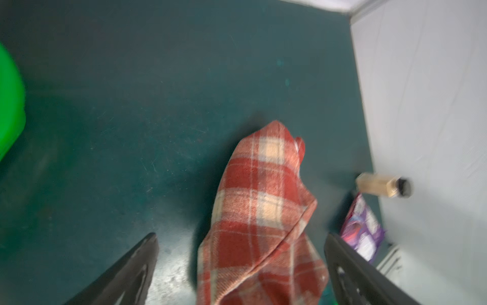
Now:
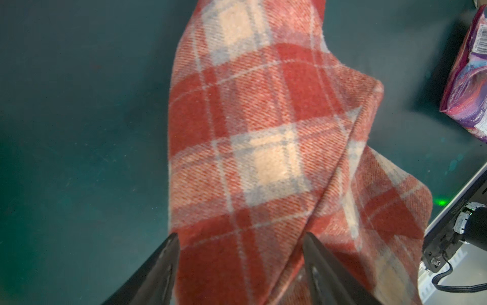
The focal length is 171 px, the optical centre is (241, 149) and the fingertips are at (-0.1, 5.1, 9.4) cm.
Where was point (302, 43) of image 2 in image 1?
[292, 170]
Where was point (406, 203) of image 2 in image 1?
[315, 273]
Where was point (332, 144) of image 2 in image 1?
[294, 215]
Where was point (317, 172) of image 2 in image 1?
[286, 224]
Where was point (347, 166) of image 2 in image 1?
[298, 228]
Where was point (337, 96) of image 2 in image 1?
[299, 197]
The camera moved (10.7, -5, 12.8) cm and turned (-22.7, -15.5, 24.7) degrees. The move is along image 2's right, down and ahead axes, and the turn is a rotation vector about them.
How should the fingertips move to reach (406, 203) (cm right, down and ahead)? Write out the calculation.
In image 1: (315, 273)
Lens distortion: small, but non-square pixels can throw off triangulation
Depth: about 17.3 cm
Right of the camera: about 16.8 cm
Down from the camera: about 5.1 cm
Offset = (right, down, depth) - fingertips = (16.8, 5.1, 17.3) - (-0.1, 5.1, 9.4) = (16.9, 0.0, 7.9) cm
If I closed now, would that point be between the fingertips? no
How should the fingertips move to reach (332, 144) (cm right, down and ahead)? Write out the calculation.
In image 1: (294, 215)
Lens distortion: small
Corrected for the turn = (294, 215) rotated by (22.7, 15.5, -24.7) degrees = (357, 109)
Parallax in y = 109 - 144 = -35 px
Pixels from centre = 109 - 149 = -40 px
Depth = (focal length * move down - pixels from centre * move ahead) / parallax = (171 * (-5) - (-40) * 12.8) / (-35) = (-855 - (-512)) / (-35) = -343 / (-35) = 9.8 cm
Right of the camera = (x - centre x) * depth / focal length = (332 - 241) * 9.8 / 171 = 5.2 cm
Down from the camera = (y - centre y) * depth / focal length = (144 - 149) * 9.8 / 171 = -0.3 cm
Offset = (right, down, depth) - fingertips = (5.2, -0.3, 9.8) - (-0.1, 5.1, 9.4) = (5.3, -5.4, 0.4) cm
If I closed now, would that point be between the fingertips? no
